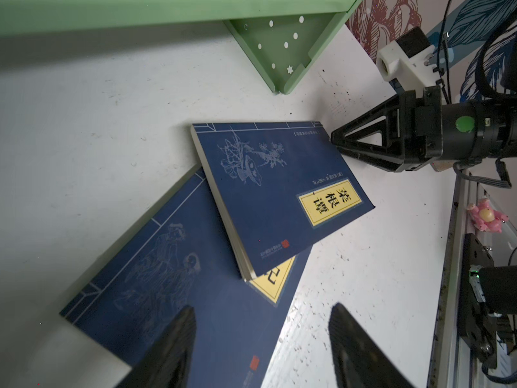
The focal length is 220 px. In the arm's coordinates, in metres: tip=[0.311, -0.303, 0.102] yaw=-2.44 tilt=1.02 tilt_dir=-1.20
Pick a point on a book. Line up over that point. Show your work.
Book: pixel (287, 191)
Going straight down, the gripper lands at: (214, 310)
Error right in the image ≈ 0.060 m
Error up in the image ≈ 0.094 m
Image right, in the arm's axes = (cos(yaw), sin(yaw)) = (cos(-2.44), sin(-2.44)) = (-0.764, -0.645)
Image up, in the arm's axes = (-sin(yaw), cos(yaw)) = (0.645, -0.764)
Move = error right × image right + error up × image up = 0.060 × (-0.764, -0.645) + 0.094 × (0.645, -0.764) = (0.015, -0.111) m
New position = tip + move = (0.311, -0.303) + (0.015, -0.111) = (0.326, -0.414) m
Distance to move = √(0.015² + (-0.111)²) = 0.112 m
Lined up to begin with (within 0.02 m)? 0.112 ≥ 0.02, so no
